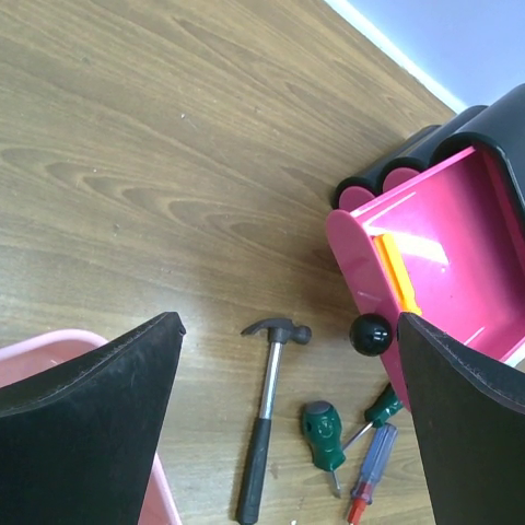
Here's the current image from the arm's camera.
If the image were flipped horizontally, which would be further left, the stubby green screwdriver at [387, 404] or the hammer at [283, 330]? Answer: the stubby green screwdriver
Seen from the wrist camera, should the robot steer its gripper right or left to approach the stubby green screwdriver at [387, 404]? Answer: right
